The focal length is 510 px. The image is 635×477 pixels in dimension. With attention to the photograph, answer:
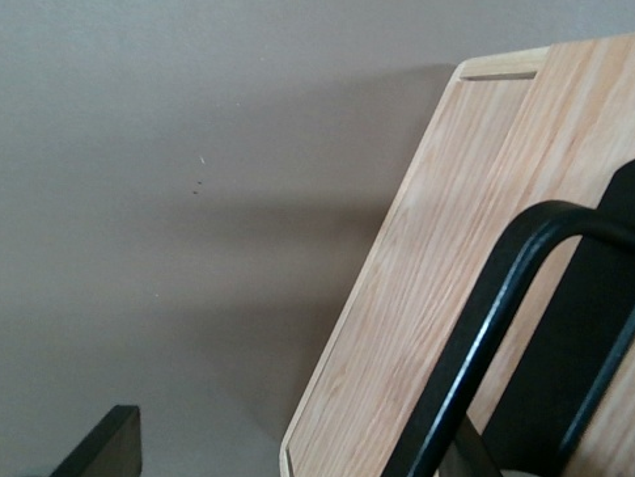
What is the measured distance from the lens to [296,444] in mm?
389

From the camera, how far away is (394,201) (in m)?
0.377

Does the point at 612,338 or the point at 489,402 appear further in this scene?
the point at 489,402

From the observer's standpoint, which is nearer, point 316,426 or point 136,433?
point 136,433

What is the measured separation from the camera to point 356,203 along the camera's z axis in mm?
377

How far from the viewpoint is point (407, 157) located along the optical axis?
37.4 cm

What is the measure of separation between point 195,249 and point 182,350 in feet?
0.263

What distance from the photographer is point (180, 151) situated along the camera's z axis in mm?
344

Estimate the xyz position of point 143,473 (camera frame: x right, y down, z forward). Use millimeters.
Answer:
(-139, 187, 409)

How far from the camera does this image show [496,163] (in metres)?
0.236

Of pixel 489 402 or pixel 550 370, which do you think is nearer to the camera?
pixel 550 370

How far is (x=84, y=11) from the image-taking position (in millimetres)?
311

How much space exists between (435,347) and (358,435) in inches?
3.37

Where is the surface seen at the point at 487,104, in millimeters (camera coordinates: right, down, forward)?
(100, -79, 293)

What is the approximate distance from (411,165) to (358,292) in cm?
10.3

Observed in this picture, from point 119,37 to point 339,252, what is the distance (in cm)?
20.9

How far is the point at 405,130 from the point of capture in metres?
0.368
